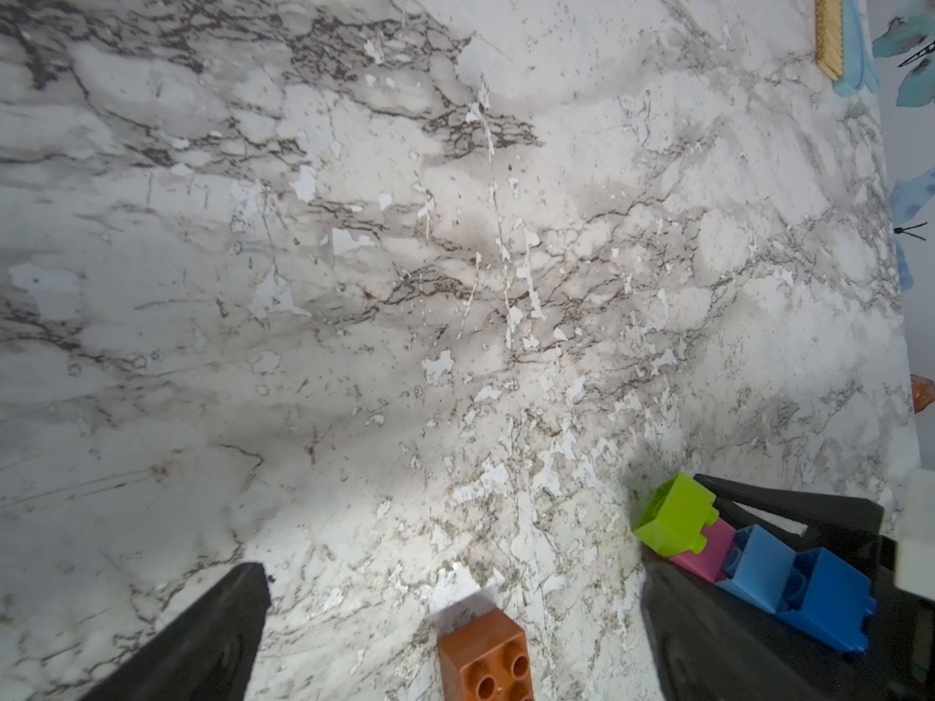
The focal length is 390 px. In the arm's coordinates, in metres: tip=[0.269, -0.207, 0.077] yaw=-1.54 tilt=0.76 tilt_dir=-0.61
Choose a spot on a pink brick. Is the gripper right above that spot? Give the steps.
Pink brick: pixel (706, 565)
Where the gripper would land: (364, 516)
Offset right in the image ≈ 0.161 m
Offset up in the image ≈ -0.034 m
Image right, in the arm's axes = (cos(yaw), sin(yaw)) = (cos(-1.54), sin(-1.54)) = (0.031, -1.000)
Image up, in the arm's axes = (-sin(yaw), cos(yaw)) = (1.000, 0.031)
Move = offset right · image right + offset up · image up = 0.161 · (0.031, -1.000) + (-0.034) · (1.000, 0.031) = (-0.029, -0.162) m
Target = tip + move = (0.269, -0.207) + (-0.029, -0.162) = (0.240, -0.369) m
Distance to move = √((-0.029)² + (-0.162)²) = 0.165 m
Lined up (within 0.02 m)? 0.165 ≥ 0.02, so no
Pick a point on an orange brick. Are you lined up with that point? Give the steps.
Orange brick: pixel (484, 653)
Where the gripper would land: (364, 516)
Offset right in the image ≈ 0.043 m
Offset up in the image ≈ -0.050 m
Image right, in the arm's axes = (cos(yaw), sin(yaw)) = (cos(-1.54), sin(-1.54)) = (0.031, -1.000)
Image up, in the arm's axes = (-sin(yaw), cos(yaw)) = (1.000, 0.031)
Move = offset right · image right + offset up · image up = 0.043 · (0.031, -1.000) + (-0.050) · (1.000, 0.031) = (-0.049, -0.045) m
Target = tip + move = (0.269, -0.207) + (-0.049, -0.045) = (0.220, -0.252) m
Distance to move = √((-0.049)² + (-0.045)²) = 0.067 m
Lined up (within 0.02 m)? 0.067 ≥ 0.02, so no
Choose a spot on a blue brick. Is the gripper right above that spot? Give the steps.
Blue brick: pixel (760, 558)
Where the gripper would land: (364, 516)
Offset right in the image ≈ 0.172 m
Offset up in the image ≈ -0.027 m
Image right, in the arm's axes = (cos(yaw), sin(yaw)) = (cos(-1.54), sin(-1.54)) = (0.031, -1.000)
Image up, in the arm's axes = (-sin(yaw), cos(yaw)) = (1.000, 0.031)
Move = offset right · image right + offset up · image up = 0.172 · (0.031, -1.000) + (-0.027) · (1.000, 0.031) = (-0.022, -0.173) m
Target = tip + move = (0.269, -0.207) + (-0.022, -0.173) = (0.247, -0.380) m
Distance to move = √((-0.022)² + (-0.173)²) = 0.174 m
Lined up (within 0.02 m)? 0.174 ≥ 0.02, so no
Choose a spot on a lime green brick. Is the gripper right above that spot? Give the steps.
Lime green brick: pixel (682, 509)
Where the gripper would land: (364, 516)
Offset right in the image ≈ 0.153 m
Offset up in the image ≈ -0.009 m
Image right, in the arm's axes = (cos(yaw), sin(yaw)) = (cos(-1.54), sin(-1.54)) = (0.031, -1.000)
Image up, in the arm's axes = (-sin(yaw), cos(yaw)) = (1.000, 0.031)
Move = offset right · image right + offset up · image up = 0.153 · (0.031, -1.000) + (-0.009) · (1.000, 0.031) = (-0.004, -0.153) m
Target = tip + move = (0.269, -0.207) + (-0.004, -0.153) = (0.265, -0.360) m
Distance to move = √((-0.004)² + (-0.153)²) = 0.153 m
Lined up (within 0.02 m)? 0.153 ≥ 0.02, so no
